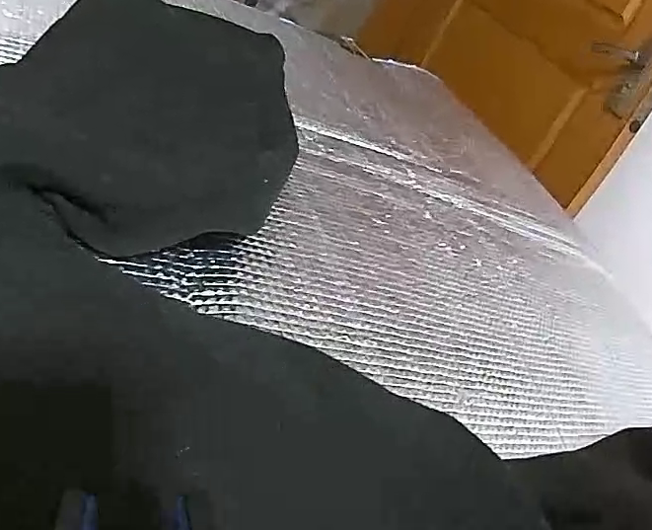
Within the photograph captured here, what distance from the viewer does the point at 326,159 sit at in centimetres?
37.8

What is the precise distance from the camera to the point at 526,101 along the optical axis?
4.101ft

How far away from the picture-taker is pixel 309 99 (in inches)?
17.98

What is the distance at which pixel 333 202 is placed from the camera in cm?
33.6

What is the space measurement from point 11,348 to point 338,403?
9.9cm

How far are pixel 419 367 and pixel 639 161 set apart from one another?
1053mm

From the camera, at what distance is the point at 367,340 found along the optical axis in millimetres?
253

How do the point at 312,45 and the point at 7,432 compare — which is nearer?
the point at 7,432

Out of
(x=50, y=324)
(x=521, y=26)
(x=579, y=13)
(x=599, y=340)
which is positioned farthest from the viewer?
(x=521, y=26)

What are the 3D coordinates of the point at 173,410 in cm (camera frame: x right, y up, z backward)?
(-4.0, -3.8, -15.2)

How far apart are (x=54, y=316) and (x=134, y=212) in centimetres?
6.3

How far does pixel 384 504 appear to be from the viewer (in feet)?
0.548

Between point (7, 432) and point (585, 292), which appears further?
point (585, 292)

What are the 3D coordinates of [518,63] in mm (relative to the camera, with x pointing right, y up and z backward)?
(457, 451, -1278)

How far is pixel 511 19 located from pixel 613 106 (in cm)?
38.1

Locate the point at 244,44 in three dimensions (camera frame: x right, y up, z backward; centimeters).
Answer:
(-5.0, 15.7, -41.1)

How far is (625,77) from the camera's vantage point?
1026 mm

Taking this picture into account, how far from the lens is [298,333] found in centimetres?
23.2

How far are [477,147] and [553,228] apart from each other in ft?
0.394

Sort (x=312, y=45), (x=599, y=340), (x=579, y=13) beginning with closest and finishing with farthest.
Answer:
(x=599, y=340)
(x=312, y=45)
(x=579, y=13)

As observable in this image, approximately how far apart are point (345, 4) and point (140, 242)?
1801mm

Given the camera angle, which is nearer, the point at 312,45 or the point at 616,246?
the point at 312,45

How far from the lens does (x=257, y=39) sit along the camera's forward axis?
43.3 cm
